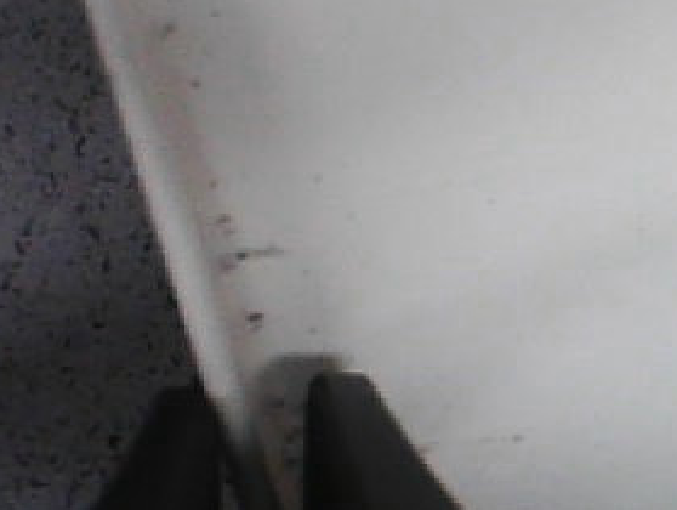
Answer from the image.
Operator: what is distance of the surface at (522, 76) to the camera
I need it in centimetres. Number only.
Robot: 14.0
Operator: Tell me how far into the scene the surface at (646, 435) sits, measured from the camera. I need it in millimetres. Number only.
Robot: 146
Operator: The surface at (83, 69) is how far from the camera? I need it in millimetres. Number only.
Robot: 168
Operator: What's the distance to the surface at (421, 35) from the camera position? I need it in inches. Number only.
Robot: 5.4
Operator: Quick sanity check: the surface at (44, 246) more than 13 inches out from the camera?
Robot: nope
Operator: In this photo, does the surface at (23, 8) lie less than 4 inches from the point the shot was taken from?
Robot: nope
